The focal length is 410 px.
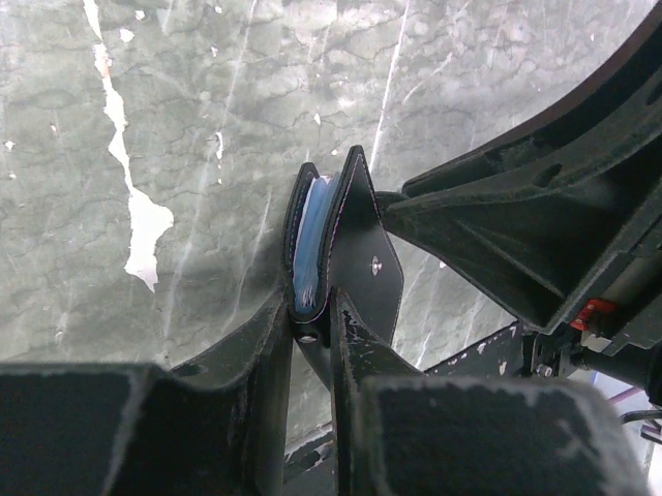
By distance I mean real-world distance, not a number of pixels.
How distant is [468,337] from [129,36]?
0.26m

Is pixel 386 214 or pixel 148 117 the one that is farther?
pixel 386 214

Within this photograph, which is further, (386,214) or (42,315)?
(386,214)

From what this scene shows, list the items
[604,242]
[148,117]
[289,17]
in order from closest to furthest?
1. [604,242]
2. [148,117]
3. [289,17]

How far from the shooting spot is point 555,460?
31 mm

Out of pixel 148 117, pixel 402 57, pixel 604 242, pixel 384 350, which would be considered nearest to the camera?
pixel 384 350

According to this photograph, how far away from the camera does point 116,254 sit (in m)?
0.15

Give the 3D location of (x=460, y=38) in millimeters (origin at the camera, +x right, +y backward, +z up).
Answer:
(74, -227, 120)

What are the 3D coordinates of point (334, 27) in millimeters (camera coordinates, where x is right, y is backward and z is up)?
(2, -181, 101)

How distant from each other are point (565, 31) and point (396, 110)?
0.566 ft

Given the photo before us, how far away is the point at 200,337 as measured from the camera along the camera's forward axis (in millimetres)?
175

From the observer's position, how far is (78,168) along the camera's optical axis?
13.7 cm

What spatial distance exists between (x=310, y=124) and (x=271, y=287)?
0.08 m

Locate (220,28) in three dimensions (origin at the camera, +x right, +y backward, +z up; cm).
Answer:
(-4.2, -15.4, 8.5)

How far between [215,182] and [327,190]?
0.05 meters

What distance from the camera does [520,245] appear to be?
5.61 inches

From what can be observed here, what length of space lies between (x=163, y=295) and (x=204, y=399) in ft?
0.42

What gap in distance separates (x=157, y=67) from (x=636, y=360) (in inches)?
15.74

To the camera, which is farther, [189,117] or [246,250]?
[246,250]

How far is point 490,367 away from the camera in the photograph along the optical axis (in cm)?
31.4

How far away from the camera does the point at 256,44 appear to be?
0.535 feet

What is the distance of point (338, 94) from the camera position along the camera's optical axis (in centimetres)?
19.0

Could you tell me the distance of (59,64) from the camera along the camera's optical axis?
0.422ft
